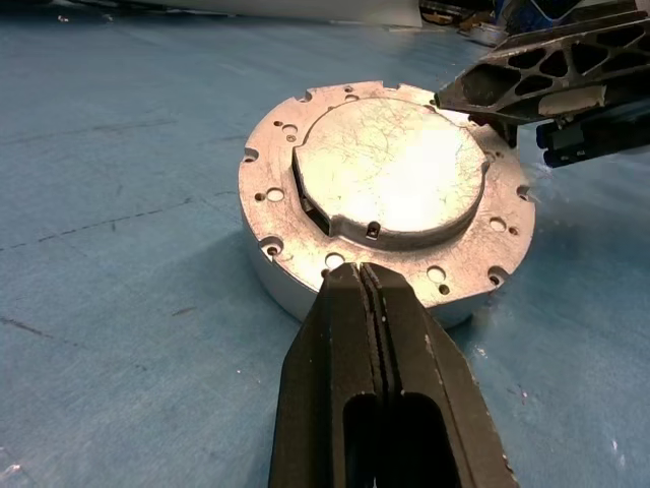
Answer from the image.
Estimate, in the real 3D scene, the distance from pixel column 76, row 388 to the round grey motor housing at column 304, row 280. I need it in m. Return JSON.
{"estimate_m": 0.062}

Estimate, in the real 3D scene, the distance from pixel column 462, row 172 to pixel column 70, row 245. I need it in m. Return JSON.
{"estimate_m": 0.133}

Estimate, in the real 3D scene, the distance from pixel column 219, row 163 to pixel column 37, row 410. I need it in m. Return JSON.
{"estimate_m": 0.142}

